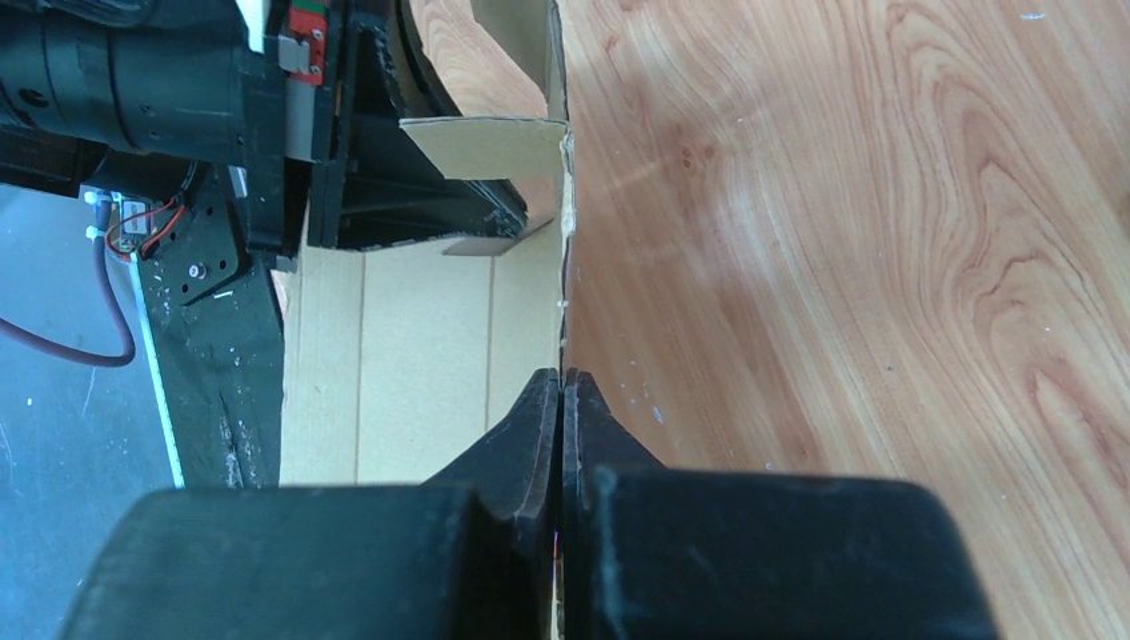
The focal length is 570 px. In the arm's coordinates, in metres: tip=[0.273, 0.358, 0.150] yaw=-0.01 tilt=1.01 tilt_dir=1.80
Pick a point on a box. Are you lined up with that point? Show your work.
Box: at (425, 323)
Spot straight below the gripper: (650, 376)
Error right in the picture ≈ -0.110 m
Error up in the picture ≈ 0.028 m
Picture right, in the arm's axes = (cos(yaw), sin(yaw)) = (cos(-0.01), sin(-0.01)) = (1.000, -0.010)
Picture up, in the arm's axes = (-sin(yaw), cos(yaw)) = (0.010, 1.000)
Move = error right × picture right + error up × picture up = -0.110 × (1.000, -0.010) + 0.028 × (0.010, 1.000) = (-0.110, 0.029) m
New position = tip + move = (0.273, 0.358) + (-0.110, 0.029) = (0.163, 0.387) m
Distance to move = √((-0.110)² + 0.029²) = 0.114 m
Lined up (within 0.02 m)? 0.114 ≥ 0.02, so no
